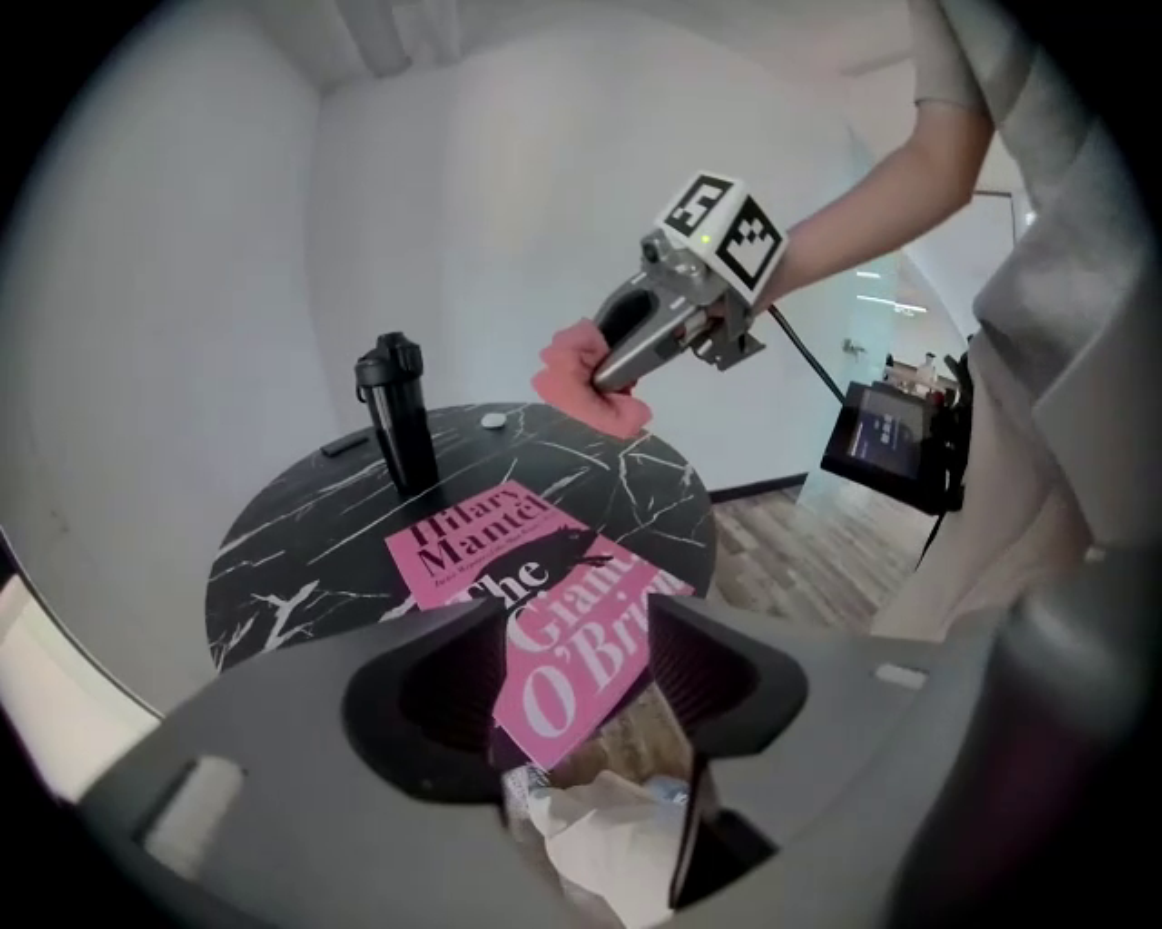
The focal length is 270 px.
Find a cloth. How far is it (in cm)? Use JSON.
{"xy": [574, 352], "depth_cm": 20.8}
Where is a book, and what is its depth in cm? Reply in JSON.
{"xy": [574, 592], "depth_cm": 20.1}
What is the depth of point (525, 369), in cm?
94.5
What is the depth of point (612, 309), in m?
0.236
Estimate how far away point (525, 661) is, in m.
0.151
